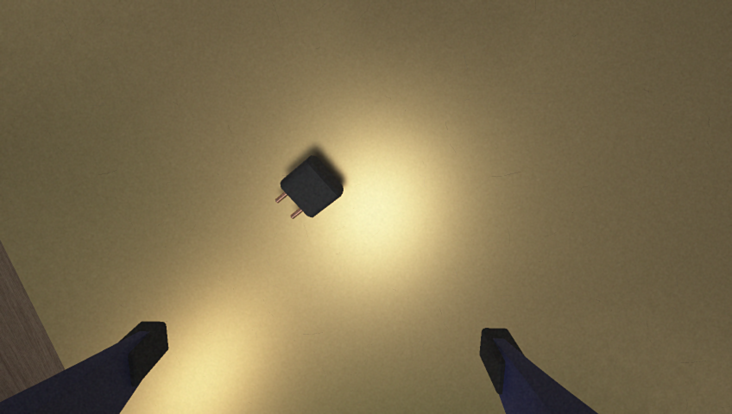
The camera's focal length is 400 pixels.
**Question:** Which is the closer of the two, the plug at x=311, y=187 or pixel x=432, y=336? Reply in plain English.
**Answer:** That's the plug at x=311, y=187.

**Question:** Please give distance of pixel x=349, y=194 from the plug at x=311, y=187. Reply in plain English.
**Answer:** That's roughly 3.6cm.

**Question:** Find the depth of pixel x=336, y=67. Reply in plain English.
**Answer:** It's roughly 30.3cm from the lens.

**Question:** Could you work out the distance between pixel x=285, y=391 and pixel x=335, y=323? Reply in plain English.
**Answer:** ~12.5cm

